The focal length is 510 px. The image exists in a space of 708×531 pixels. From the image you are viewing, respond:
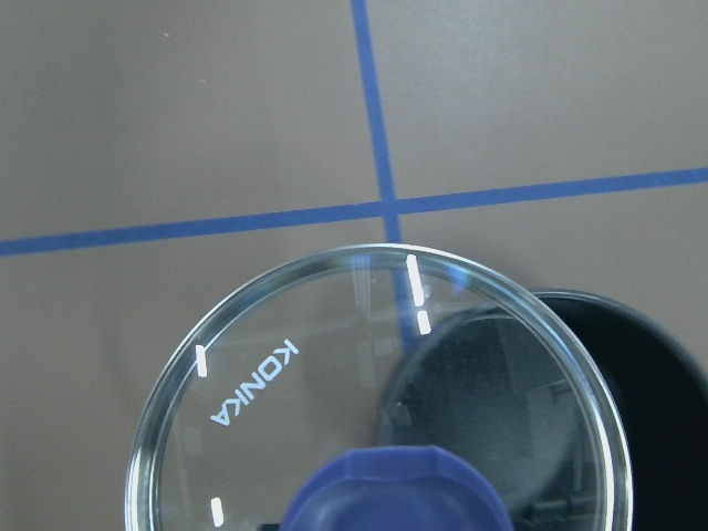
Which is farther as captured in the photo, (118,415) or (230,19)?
(230,19)

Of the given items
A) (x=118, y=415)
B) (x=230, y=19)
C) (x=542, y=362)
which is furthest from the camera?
(x=230, y=19)

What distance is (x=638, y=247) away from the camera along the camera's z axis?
0.341m

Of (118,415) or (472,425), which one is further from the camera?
(118,415)

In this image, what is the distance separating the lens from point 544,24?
13.83 inches

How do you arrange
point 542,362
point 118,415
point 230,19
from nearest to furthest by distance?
point 542,362 → point 118,415 → point 230,19

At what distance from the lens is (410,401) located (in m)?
0.260

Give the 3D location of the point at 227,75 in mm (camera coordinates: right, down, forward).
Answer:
(-84, -128, 342)

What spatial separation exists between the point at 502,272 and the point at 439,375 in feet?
0.362

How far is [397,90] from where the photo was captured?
34.5 cm

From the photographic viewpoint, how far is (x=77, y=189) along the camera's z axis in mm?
333

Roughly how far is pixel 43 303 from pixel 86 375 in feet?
0.177

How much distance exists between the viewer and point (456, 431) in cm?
25.1

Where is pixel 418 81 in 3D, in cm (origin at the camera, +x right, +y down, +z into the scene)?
(4.4, -12.6, 34.6)

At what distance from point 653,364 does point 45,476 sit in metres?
0.373

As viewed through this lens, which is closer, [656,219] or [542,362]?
[542,362]

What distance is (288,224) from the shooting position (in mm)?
336

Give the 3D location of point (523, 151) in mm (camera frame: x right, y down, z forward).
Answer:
(114, -78, 344)

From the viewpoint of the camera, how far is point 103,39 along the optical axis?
342 mm

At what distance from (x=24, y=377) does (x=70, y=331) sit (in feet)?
0.131

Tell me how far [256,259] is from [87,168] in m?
0.125

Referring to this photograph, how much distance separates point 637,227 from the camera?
342 millimetres

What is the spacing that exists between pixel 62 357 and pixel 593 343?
325 millimetres
